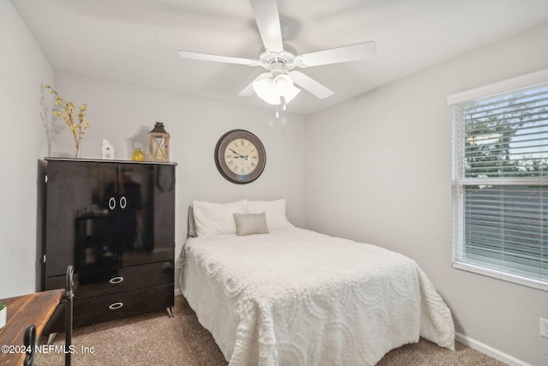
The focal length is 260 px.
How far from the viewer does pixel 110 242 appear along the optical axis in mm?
2383

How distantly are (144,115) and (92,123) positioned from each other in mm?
510

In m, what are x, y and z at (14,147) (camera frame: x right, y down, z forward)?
(-1.74, -0.24, 1.74)

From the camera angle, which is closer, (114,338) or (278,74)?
(278,74)

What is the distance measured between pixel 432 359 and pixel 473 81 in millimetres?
2240

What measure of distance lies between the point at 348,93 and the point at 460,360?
277 centimetres

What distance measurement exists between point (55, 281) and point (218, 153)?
2040 millimetres

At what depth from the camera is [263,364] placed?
135 cm

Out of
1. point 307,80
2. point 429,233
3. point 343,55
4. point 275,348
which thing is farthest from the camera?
point 429,233

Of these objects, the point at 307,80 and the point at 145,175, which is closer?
the point at 307,80

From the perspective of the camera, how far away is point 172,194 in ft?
8.78

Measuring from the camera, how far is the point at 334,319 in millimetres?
1666

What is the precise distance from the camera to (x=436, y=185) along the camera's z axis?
2.39m

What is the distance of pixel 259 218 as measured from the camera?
3.20 metres

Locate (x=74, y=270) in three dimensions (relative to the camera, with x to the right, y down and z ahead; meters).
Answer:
(-1.73, 0.76, 2.24)

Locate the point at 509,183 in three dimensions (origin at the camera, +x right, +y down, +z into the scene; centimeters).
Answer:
(179, 1, 195)

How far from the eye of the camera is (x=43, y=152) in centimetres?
230

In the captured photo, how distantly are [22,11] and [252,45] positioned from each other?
1.52 meters

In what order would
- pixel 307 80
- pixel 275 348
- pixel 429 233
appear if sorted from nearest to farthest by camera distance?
pixel 275 348, pixel 307 80, pixel 429 233

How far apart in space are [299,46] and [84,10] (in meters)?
1.51

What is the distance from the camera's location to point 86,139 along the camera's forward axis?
8.82 feet

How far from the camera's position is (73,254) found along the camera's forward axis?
7.36ft

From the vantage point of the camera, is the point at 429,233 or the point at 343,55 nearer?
the point at 343,55
